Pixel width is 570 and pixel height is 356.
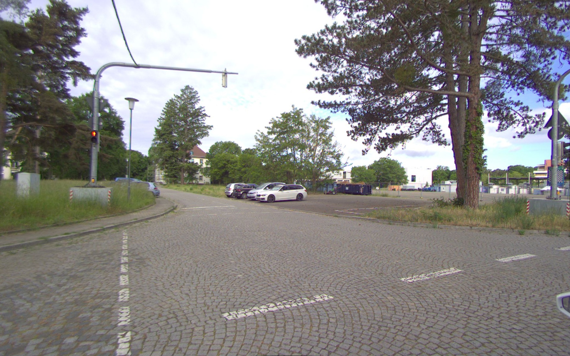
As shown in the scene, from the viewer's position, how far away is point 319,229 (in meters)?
9.33

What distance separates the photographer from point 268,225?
1024 cm

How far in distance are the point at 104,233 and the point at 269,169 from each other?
88.1 ft

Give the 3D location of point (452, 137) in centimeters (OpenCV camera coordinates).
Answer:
(931, -229, 1645)

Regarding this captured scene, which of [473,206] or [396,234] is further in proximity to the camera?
[473,206]

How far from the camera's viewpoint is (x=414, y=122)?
19.7 metres

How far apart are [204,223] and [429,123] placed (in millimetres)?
18343

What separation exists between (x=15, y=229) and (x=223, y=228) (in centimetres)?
561

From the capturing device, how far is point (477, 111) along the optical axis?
583 inches

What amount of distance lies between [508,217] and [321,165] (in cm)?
3002

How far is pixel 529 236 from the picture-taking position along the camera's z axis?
894cm

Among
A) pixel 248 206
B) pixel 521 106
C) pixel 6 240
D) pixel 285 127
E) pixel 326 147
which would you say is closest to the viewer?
pixel 6 240

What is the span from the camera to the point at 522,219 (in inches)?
426

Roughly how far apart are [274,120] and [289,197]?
14.2m

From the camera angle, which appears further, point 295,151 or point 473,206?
point 295,151

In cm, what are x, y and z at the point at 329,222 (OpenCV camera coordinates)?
(158, 152, 1086)

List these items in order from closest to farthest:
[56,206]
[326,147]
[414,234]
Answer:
[414,234] < [56,206] < [326,147]

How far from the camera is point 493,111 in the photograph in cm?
1986

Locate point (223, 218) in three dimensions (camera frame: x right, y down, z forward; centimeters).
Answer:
(-259, 148, 1186)

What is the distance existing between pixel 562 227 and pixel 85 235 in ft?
51.7

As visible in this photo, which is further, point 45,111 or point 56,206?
point 45,111

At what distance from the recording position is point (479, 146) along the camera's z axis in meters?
15.0

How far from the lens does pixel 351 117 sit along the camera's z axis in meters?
19.2
